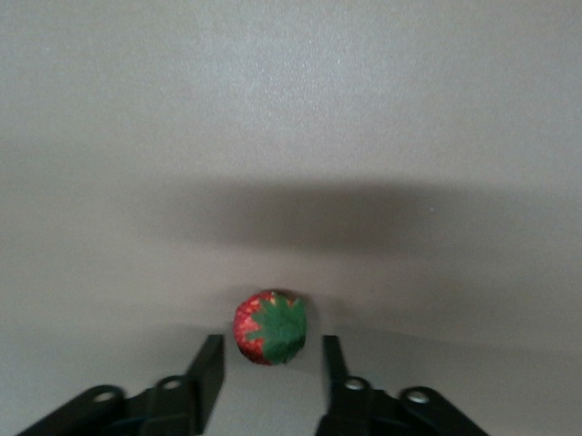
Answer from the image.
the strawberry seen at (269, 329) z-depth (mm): 147
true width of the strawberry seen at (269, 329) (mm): 31
